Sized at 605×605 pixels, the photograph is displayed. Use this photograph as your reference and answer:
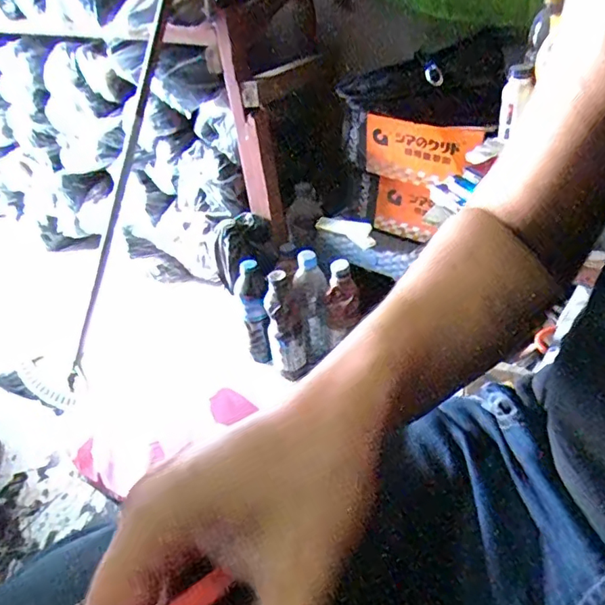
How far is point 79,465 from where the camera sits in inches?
31.98

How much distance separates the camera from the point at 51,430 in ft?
3.180

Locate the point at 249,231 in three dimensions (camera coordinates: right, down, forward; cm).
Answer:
(-9.8, -13.1, 97.8)

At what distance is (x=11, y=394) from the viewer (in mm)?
1026

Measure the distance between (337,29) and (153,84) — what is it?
1.000 feet

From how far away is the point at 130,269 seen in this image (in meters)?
1.220

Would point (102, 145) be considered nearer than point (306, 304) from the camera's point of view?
No

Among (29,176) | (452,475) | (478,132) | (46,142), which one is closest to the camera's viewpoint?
(452,475)

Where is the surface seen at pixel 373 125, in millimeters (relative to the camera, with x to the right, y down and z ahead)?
(112, -279, 836)

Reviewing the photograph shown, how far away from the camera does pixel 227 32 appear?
0.785 metres

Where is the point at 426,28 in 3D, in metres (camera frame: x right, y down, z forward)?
(0.185, -0.410, 0.792)

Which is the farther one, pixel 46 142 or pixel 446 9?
pixel 46 142

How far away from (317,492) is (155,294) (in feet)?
3.723

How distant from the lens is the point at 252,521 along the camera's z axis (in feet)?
0.582

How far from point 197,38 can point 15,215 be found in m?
0.919

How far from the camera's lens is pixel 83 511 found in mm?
835

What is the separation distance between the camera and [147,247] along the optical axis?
48.00 inches

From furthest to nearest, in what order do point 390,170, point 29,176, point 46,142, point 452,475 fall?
point 29,176, point 46,142, point 390,170, point 452,475

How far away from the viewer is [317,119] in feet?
3.196

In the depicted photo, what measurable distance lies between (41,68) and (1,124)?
24.8cm

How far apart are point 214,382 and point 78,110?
0.635 meters

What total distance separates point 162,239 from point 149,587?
1.110 m

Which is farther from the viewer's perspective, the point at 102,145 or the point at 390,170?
the point at 102,145
